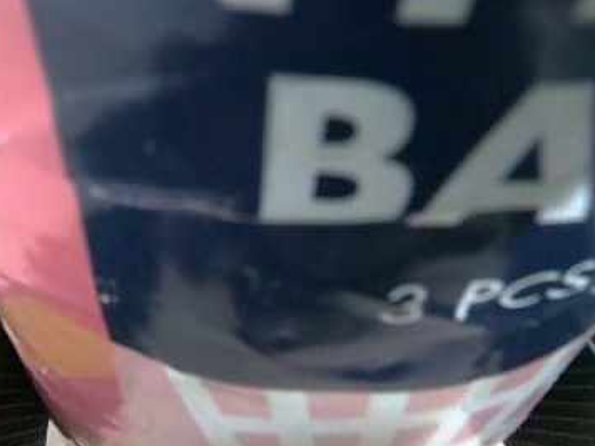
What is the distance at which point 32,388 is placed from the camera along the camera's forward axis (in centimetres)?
7.3

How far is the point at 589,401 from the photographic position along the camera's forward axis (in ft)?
0.230

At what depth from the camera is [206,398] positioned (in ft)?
0.183

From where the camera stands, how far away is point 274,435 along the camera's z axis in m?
0.058

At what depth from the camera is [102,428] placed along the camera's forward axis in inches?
2.43

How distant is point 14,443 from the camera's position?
6.9cm

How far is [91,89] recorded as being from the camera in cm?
4.2
